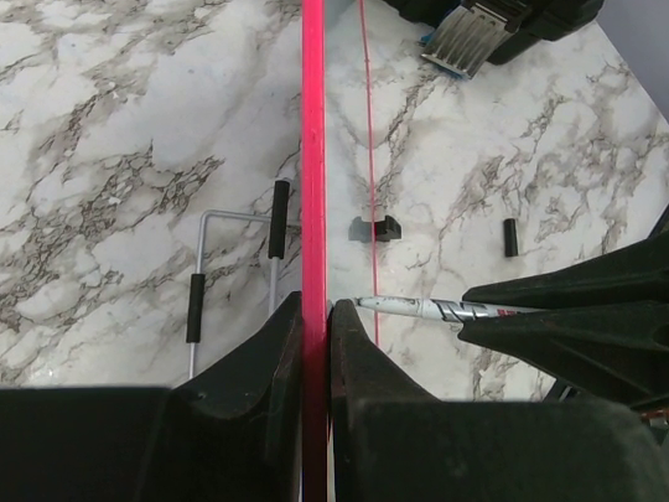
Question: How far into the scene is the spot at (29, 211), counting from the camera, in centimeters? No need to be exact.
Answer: 34

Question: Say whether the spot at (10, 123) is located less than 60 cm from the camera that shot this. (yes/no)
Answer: Yes

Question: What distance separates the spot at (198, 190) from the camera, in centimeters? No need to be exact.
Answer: 39

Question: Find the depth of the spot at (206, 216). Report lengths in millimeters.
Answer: 388

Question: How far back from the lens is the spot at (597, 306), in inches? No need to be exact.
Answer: 7

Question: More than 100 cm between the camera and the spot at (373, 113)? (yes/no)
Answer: No

